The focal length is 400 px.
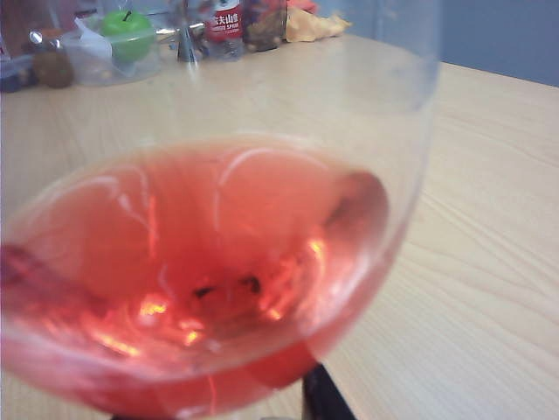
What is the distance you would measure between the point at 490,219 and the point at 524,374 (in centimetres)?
13.3

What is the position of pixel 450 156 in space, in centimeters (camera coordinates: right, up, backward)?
(16.0, 5.1, -38.4)

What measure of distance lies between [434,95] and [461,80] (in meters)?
0.10

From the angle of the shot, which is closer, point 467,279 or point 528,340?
point 528,340

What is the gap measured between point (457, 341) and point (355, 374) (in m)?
0.06

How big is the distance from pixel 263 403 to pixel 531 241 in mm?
205

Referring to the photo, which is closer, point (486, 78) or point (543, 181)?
point (543, 181)

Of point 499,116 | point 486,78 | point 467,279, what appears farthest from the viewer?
point 486,78

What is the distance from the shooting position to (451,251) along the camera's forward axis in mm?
263

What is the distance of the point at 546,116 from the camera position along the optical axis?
0.45m

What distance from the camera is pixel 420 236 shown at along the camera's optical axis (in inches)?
11.03

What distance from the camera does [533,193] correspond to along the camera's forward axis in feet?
1.03

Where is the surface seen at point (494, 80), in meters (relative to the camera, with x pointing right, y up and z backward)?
(0.309, 0.187, -0.586)

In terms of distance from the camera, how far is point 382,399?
0.18 metres

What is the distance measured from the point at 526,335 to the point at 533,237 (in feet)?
0.30

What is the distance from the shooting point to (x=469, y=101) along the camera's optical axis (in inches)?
20.37

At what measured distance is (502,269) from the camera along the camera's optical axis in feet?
0.80

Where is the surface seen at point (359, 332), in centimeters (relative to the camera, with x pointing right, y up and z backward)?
(4.0, -6.6, -21.3)

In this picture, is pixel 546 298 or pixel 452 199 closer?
pixel 546 298

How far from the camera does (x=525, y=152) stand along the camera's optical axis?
0.38 meters

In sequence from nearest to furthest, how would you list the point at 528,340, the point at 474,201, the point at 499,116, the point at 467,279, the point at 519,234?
the point at 528,340 < the point at 467,279 < the point at 519,234 < the point at 474,201 < the point at 499,116

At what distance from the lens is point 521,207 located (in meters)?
0.30

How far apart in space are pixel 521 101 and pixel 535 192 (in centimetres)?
23.7
